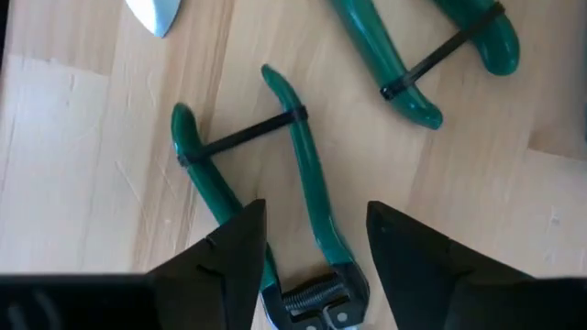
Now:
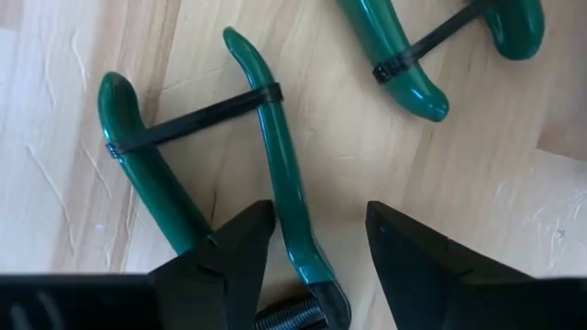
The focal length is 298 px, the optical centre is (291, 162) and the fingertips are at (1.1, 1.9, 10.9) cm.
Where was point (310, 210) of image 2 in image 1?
[333, 205]
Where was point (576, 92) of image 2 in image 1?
[558, 100]
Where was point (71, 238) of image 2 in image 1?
[146, 231]
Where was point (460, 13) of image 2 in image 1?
[451, 39]
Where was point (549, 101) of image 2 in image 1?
[536, 109]
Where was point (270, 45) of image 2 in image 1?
[296, 75]
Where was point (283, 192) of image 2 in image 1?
[311, 191]
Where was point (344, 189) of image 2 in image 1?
[361, 186]
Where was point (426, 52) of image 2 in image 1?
[422, 75]
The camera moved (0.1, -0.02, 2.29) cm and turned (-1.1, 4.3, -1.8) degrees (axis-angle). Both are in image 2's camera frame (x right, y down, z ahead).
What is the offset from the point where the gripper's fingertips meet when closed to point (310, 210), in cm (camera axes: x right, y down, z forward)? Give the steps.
Match in image 1: (333, 205)
Lens distortion: small
Without the rotation = (333, 205) rotated by (1.1, -4.3, 1.8) degrees = (309, 200)
Disparity in y = 200 - 210 = -10 px
Pixels from centre = 200 - 162 = 38 px
Depth = (focal length * move down - pixels from centre * move ahead) / disparity = (298 * (-0.02) - 38 * 2.29) / (-10) = (-5.96 - 87.02) / (-10) = -92.98 / (-10) = 9.3 cm
Right of the camera = (x - centre x) * depth / focal length = (310 - 291) * 9.3 / 298 = 0.6 cm
Down from the camera = (y - centre y) * depth / focal length = (210 - 162) * 9.3 / 298 = 1.5 cm
From the fingertips = (right, down, depth) - fingertips = (0.6, 1.5, 9.3) - (1.1, 1.9, 10.9) = (-0.5, -0.4, -1.6) cm
Would the fingertips close on that exact spot? yes
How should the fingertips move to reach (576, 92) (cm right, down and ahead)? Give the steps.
Match in image 1: (558, 100)
Lens distortion: small
Without the rotation = (558, 100) rotated by (1.1, -4.3, 1.8) degrees = (523, 106)
Disparity in x = 523 - 576 = -53 px
Pixels from centre = 523 - 291 = 232 px
Depth = (focal length * move right - pixels from centre * move ahead) / disparity = (298 * 0.1 - 232 * 2.29) / (-53) = (29.8 - 531.28) / (-53) = -501.48 / (-53) = 9.5 cm
Right of the camera = (x - centre x) * depth / focal length = (576 - 291) * 9.5 / 298 = 9.1 cm
Down from the camera = (y - centre y) * depth / focal length = (92 - 162) * 9.5 / 298 = -2.2 cm
From the fingertips = (right, down, depth) - fingertips = (9.1, -2.2, 9.5) - (1.1, 1.9, 10.9) = (8.0, -4.1, -1.4) cm
Would the fingertips close on that exact spot? no
